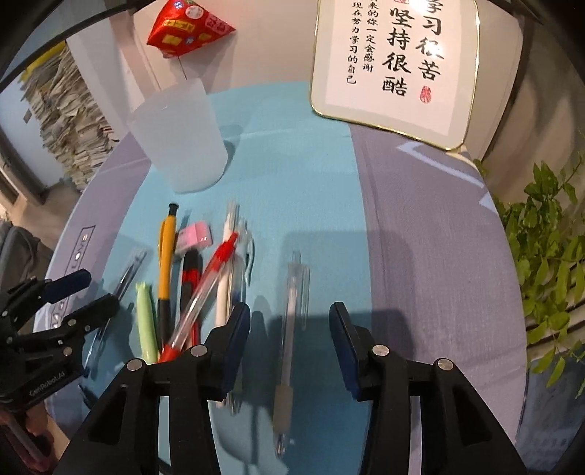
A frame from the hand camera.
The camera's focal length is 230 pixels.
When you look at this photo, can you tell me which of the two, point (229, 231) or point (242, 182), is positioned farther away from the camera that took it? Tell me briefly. In this photo, of point (229, 231) and point (242, 182), the more distant one is point (242, 182).
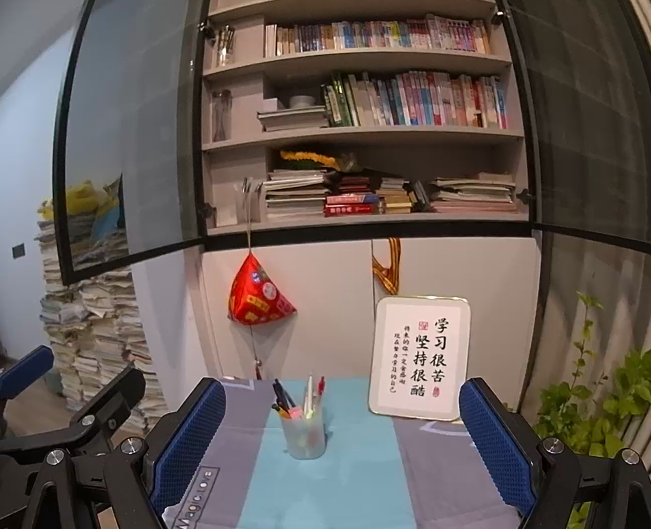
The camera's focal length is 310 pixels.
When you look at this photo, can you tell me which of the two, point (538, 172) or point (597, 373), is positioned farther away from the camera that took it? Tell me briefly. In this photo, of point (538, 172) and point (597, 373), the more distant one is point (538, 172).
